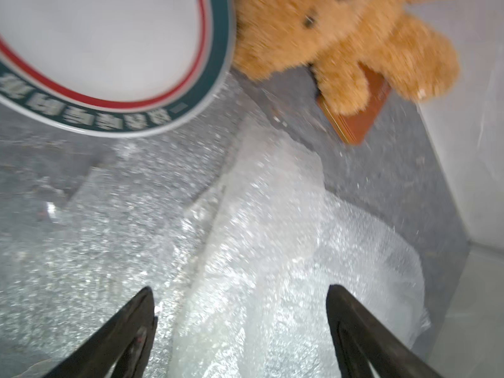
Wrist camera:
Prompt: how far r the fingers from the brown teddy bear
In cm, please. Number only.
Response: 24.3

